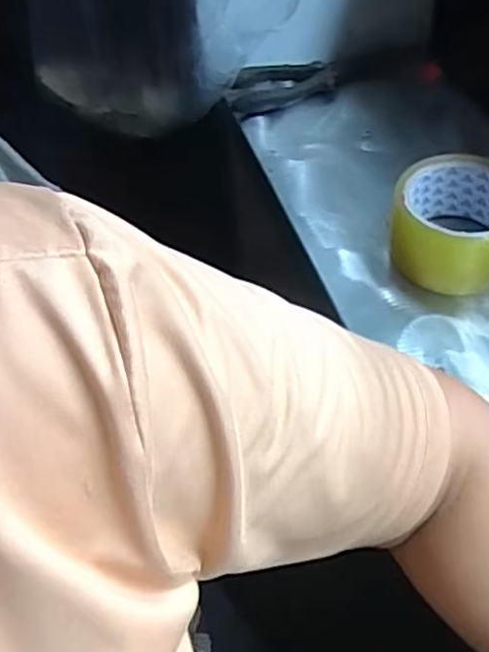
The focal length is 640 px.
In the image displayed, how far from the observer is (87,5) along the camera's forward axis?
729 millimetres

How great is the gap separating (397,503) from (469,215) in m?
0.305

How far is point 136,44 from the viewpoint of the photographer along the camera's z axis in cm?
70.9

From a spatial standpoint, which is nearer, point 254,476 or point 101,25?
point 254,476

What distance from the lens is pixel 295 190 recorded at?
0.555 metres

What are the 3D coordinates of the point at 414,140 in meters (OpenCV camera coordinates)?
(0.160, -0.174, 0.587)

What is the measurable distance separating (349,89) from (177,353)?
0.527 metres

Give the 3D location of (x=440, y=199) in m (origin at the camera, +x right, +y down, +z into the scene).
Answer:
(0.158, -0.102, 0.508)

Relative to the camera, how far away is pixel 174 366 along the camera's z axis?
0.207 metres

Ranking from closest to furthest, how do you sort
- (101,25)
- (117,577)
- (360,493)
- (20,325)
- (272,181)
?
(20,325)
(117,577)
(360,493)
(272,181)
(101,25)

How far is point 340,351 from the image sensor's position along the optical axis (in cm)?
27.7

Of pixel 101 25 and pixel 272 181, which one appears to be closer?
pixel 272 181

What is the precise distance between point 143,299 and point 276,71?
52.7 cm

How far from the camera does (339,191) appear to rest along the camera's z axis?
550mm

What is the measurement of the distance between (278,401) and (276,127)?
44.0 cm

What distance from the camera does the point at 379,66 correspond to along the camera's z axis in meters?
0.679

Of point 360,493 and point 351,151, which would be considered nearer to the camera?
point 360,493

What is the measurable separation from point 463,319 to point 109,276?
0.335 m

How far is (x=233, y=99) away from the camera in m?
0.640

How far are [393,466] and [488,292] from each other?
23.8cm

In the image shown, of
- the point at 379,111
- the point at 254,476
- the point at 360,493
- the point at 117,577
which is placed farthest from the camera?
the point at 379,111

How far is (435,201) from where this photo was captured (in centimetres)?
50.9

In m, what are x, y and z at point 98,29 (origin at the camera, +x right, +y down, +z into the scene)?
(-0.171, -0.349, 0.740)
